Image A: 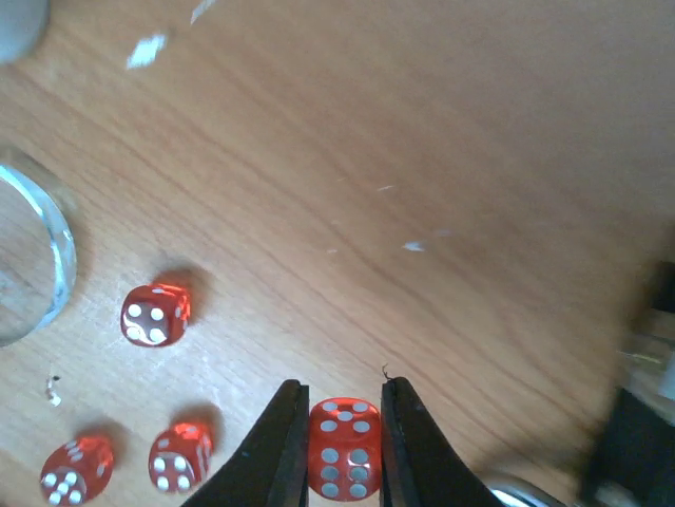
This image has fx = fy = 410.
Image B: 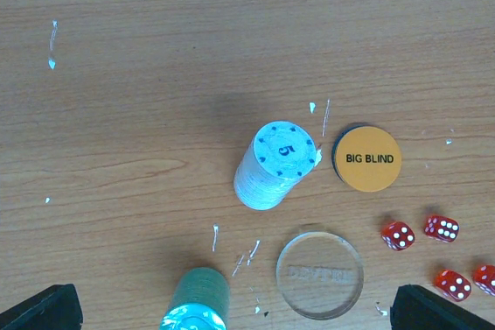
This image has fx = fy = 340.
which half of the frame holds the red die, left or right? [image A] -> left
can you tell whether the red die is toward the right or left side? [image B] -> right
